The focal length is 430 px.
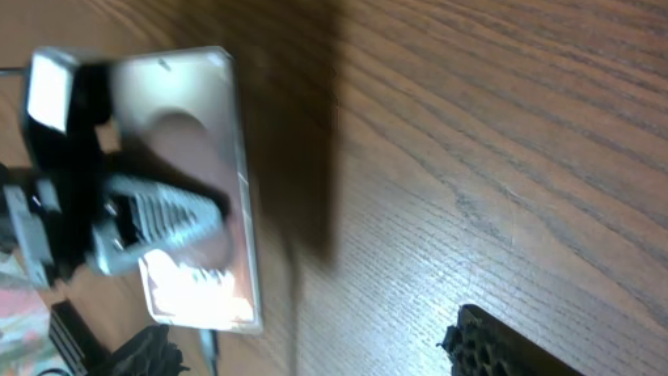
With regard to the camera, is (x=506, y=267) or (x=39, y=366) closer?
(x=506, y=267)

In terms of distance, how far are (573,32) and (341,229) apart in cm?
15.8

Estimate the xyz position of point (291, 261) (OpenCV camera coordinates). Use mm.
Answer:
(-31, 52, 301)

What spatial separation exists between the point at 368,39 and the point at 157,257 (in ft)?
0.59

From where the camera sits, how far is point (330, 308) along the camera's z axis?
0.940 ft

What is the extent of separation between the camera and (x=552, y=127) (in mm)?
200

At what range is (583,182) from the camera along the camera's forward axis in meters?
0.20

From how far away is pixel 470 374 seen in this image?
0.276 ft

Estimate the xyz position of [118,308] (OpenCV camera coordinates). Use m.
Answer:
(-0.249, 0.140, 0.467)

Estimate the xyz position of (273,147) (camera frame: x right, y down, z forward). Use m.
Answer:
(-0.043, -0.028, 0.297)

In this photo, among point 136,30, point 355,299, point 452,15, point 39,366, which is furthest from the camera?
point 39,366

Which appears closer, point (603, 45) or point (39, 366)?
point (603, 45)

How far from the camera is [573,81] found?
0.19 m

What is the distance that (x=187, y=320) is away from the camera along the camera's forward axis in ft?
0.85

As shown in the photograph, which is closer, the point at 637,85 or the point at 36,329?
the point at 637,85

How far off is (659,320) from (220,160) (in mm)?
212

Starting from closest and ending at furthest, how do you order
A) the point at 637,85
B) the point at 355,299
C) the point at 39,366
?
the point at 637,85 → the point at 355,299 → the point at 39,366

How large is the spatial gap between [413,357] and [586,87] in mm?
168

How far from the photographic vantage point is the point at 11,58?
0.56 metres

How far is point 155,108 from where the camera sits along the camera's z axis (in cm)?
22.6

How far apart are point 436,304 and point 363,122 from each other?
0.11m

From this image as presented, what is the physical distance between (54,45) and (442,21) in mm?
477

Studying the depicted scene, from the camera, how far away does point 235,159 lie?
0.22 m
